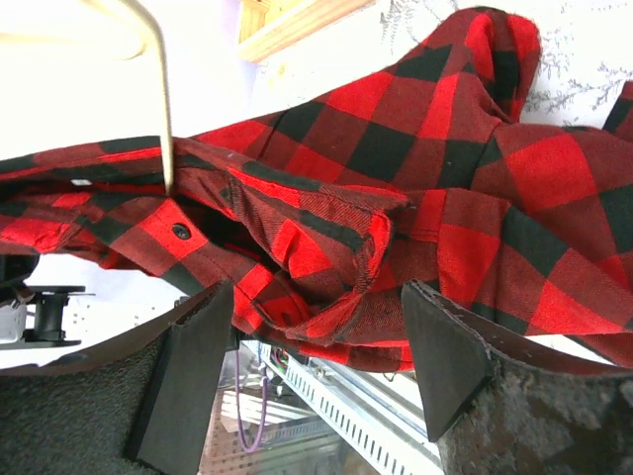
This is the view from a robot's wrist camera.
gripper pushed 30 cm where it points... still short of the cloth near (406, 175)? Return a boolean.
False
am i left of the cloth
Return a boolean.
True
